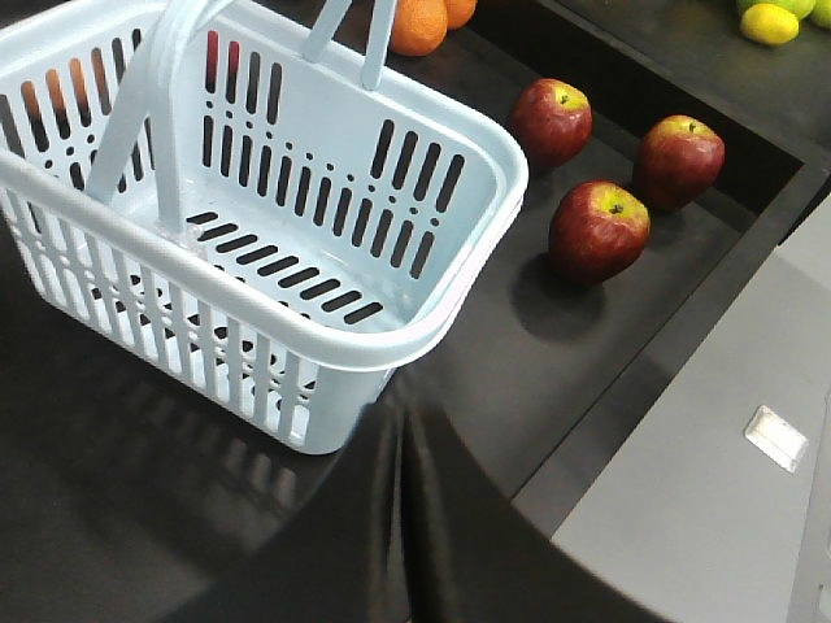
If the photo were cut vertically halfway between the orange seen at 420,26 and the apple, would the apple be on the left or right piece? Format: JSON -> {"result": "right"}
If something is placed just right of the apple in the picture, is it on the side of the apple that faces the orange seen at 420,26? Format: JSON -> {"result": "no"}
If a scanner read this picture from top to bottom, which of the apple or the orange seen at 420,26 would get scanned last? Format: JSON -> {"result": "the apple"}
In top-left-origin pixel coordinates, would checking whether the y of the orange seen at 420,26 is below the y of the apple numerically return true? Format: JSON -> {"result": "yes"}
